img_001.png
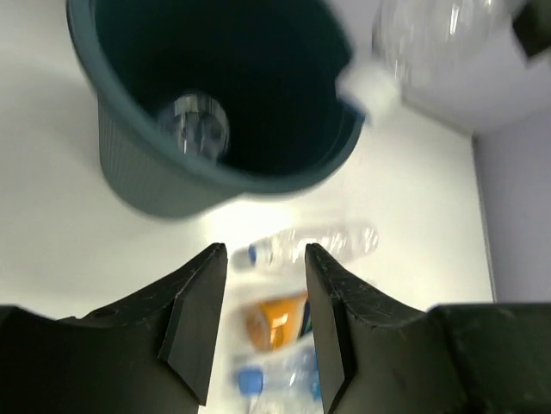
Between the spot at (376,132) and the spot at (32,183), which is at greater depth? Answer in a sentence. That would be the spot at (376,132).
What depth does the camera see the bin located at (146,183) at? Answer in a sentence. That's 11.6 inches.
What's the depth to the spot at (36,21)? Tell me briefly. About 16.0 inches.
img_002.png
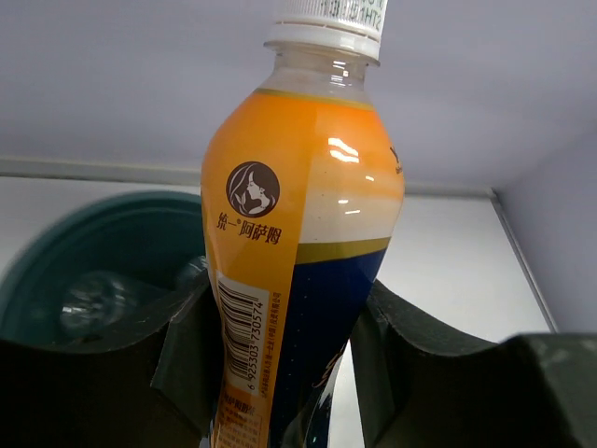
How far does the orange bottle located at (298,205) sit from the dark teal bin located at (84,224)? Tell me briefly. Roughly 10.7 inches.
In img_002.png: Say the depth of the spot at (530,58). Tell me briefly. Depth: 21.3 inches.
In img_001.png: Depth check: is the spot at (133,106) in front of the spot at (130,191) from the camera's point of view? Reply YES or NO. YES
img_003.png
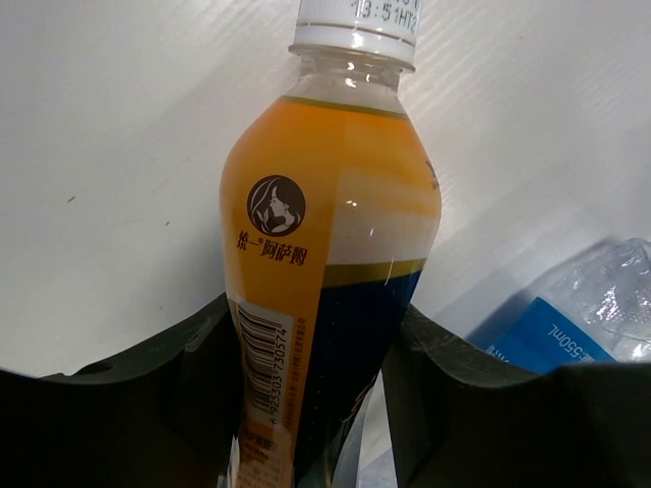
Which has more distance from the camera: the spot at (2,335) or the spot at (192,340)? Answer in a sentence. It's the spot at (2,335).
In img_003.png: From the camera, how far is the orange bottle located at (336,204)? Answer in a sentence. It's 3.2 inches away.
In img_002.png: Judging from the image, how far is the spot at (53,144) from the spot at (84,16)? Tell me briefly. Straight line: 8.9 inches.
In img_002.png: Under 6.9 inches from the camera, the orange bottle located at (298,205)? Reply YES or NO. YES
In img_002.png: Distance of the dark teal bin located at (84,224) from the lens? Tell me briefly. Looks like 11.4 inches.
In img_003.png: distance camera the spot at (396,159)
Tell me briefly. About 3.4 inches from the camera.
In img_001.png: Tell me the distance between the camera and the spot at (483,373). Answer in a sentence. It's roughly 1.2 inches from the lens.
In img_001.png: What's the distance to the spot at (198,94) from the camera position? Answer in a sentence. Its depth is about 16.8 inches.
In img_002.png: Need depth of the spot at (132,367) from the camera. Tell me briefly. Close to 1.9 inches.
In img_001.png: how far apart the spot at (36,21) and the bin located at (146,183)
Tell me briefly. Roughly 11.6 inches.
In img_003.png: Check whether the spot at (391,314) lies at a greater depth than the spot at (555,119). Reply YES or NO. NO
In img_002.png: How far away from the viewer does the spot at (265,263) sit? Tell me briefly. About 3.4 inches from the camera.
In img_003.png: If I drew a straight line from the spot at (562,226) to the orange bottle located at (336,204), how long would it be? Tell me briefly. About 5.0 inches apart.
